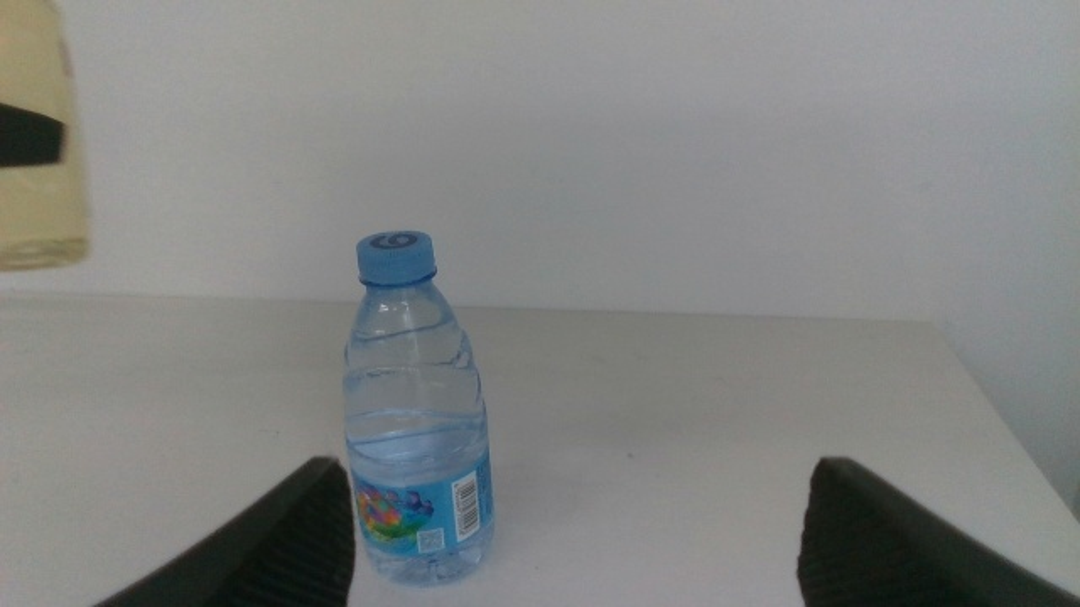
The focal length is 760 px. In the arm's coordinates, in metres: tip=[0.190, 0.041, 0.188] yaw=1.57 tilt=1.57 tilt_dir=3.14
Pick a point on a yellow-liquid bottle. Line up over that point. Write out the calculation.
Yellow-liquid bottle: at (39, 162)
Going straight down, the gripper lands: below the image
Offset right in the image ≈ -0.248 m
Offset up in the image ≈ 0.269 m
Image right, in the arm's axes = (cos(yaw), sin(yaw)) = (cos(1.57), sin(1.57)) = (0.001, 1.000)
Image up, in the arm's axes = (-sin(yaw), cos(yaw)) = (-1.000, 0.001)
Move = offset right × image right + offset up × image up = -0.248 × (0.001, 1.000) + 0.269 × (-1.000, 0.001) = (-0.269, -0.248) m
New position = tip + move = (0.190, 0.041) + (-0.269, -0.248) = (-0.079, -0.207) m
Distance to move = √((-0.269)² + (-0.248)²) = 0.366 m
Lined up already (within 0.02 m)? 0.366 ≥ 0.02, so no
